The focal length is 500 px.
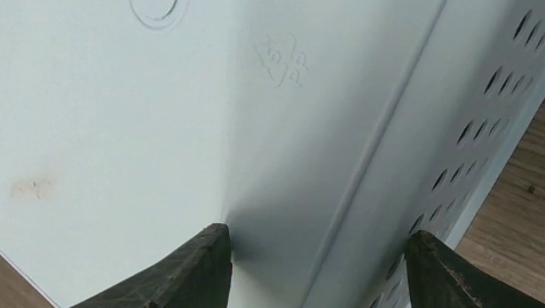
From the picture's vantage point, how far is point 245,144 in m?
0.14

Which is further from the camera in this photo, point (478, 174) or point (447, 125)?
point (478, 174)

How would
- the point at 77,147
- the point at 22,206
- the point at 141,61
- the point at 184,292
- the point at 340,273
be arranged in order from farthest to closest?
the point at 22,206 > the point at 77,147 > the point at 141,61 > the point at 340,273 > the point at 184,292

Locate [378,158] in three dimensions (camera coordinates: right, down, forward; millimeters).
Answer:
(26, 1, 119)

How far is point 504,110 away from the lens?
0.15m

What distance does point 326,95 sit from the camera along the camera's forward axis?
12.5 cm

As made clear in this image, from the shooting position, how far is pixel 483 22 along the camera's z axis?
4.17 inches

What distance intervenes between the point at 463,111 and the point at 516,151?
0.07 m

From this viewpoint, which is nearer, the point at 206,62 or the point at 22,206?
the point at 206,62

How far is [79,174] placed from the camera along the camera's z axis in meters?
0.18

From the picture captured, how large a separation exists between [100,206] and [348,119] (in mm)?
100

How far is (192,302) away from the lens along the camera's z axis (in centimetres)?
10.8

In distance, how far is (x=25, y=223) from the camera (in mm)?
204

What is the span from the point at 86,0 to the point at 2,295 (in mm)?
302

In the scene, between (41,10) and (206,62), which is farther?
(41,10)

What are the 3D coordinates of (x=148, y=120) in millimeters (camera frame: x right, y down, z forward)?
(-38, -10, 161)

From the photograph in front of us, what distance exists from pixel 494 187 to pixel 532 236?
0.076 ft

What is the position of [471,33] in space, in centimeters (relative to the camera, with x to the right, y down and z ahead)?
(4.4, -2.7, 10.7)

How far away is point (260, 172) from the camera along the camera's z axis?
0.455 feet

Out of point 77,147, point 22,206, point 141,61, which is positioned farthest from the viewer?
point 22,206

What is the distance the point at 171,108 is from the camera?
155mm

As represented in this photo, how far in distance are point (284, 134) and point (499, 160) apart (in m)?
0.09

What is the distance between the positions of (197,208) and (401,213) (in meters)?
0.06
